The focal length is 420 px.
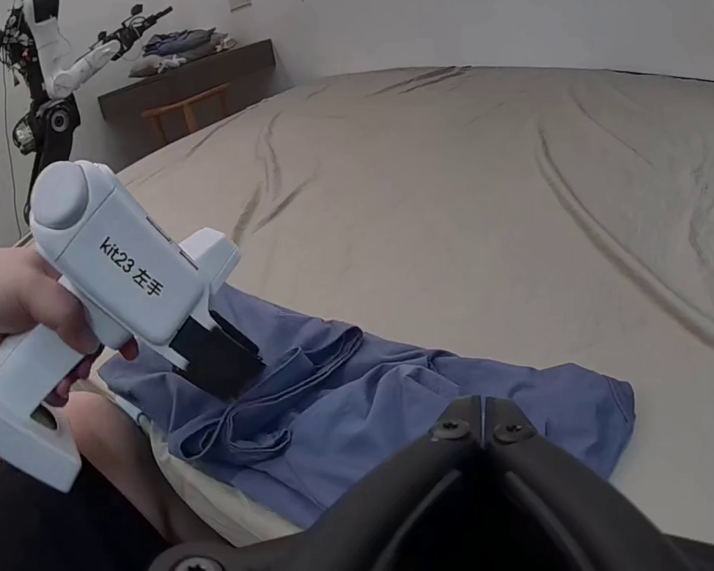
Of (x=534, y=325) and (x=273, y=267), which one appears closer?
(x=534, y=325)

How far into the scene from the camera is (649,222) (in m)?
0.399

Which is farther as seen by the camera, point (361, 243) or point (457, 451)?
point (361, 243)

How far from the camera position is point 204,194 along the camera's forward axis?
2.662ft

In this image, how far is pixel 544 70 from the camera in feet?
3.735

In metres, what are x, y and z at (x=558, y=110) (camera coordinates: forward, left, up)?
(0.783, -0.432, 0.388)

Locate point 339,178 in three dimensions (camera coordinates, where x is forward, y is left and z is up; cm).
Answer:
(71.3, 3.5, 18.3)

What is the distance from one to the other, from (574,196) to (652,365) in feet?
0.962

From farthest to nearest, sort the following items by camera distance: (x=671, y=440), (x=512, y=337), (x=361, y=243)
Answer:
(x=361, y=243) > (x=512, y=337) > (x=671, y=440)

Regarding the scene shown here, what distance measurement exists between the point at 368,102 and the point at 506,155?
2.073 ft

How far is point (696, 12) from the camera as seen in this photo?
76.0 centimetres

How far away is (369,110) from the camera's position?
1.059 metres

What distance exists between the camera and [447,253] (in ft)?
1.504

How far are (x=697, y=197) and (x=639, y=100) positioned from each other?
53.5 cm

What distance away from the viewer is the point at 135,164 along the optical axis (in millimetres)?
1227

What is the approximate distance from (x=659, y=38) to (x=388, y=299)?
4.151ft

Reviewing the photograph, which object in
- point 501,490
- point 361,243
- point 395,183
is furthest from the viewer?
point 395,183

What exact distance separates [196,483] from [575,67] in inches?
57.83

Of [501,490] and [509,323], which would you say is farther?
[509,323]

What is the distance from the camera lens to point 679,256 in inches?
13.36

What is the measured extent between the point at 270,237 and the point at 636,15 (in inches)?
49.85

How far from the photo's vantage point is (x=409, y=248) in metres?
0.486

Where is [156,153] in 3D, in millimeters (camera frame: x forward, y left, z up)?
(1259, 683, 394)
